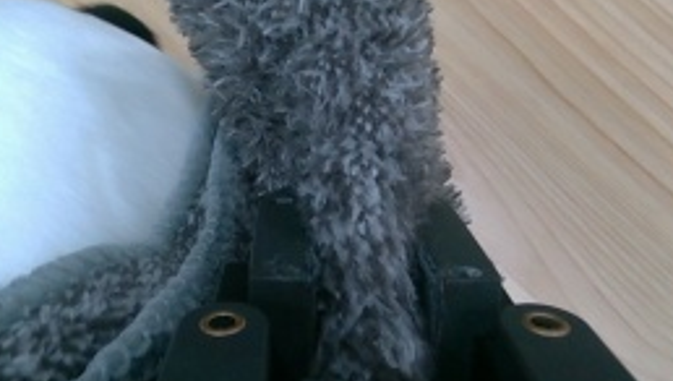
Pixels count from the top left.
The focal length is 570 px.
Depth-wise, of pixel (569, 280) and pixel (329, 1), the nearer is pixel (329, 1).
The distance from pixel (403, 191) to the fuzzy grey cloth at (314, 84) is 2 cm.
The fuzzy grey cloth at (314, 84) sits 9 cm from the camera.
